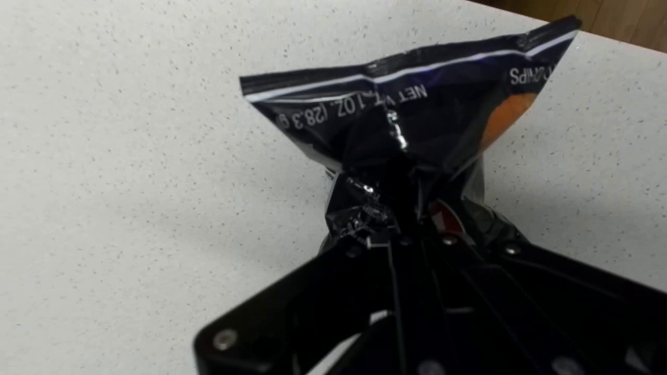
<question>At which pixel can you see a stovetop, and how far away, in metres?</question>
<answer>Stovetop not visible</answer>
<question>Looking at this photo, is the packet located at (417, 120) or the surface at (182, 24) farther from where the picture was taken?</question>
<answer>surface at (182, 24)</answer>
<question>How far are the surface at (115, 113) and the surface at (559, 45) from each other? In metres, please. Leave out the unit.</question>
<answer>0.369</answer>
